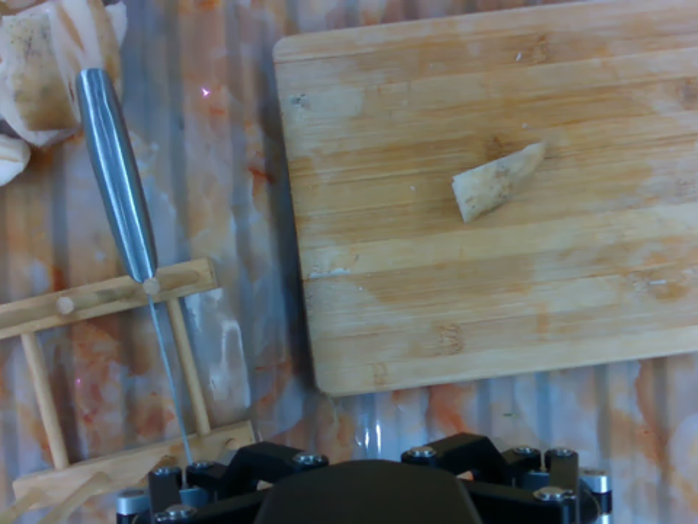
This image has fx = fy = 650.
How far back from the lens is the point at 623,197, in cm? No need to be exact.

43 cm

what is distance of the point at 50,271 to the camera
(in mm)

449 mm

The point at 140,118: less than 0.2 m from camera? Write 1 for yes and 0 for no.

0

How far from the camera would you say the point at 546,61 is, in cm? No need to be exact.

43 cm

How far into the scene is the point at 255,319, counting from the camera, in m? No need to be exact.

0.45 m

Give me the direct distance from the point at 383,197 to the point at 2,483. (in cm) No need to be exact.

32 cm

